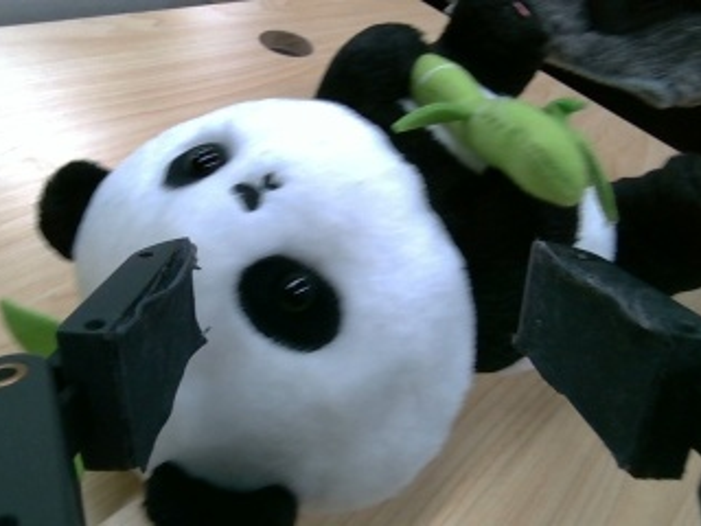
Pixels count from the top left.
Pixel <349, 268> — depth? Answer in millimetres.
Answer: approx. 124 millimetres
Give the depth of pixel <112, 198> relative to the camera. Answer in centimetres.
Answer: approx. 13.8 centimetres
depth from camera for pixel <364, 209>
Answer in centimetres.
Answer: approx. 12.5 centimetres
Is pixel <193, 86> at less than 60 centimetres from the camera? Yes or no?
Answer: yes
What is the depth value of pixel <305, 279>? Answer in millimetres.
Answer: approx. 123 millimetres
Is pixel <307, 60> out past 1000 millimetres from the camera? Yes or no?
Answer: no
